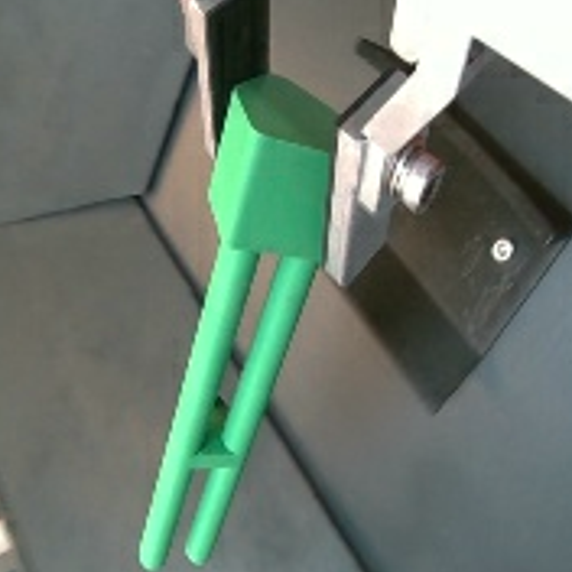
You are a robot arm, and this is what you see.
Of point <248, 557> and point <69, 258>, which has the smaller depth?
point <248, 557>

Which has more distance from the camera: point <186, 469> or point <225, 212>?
point <186, 469>

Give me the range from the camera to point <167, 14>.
~16.2 inches

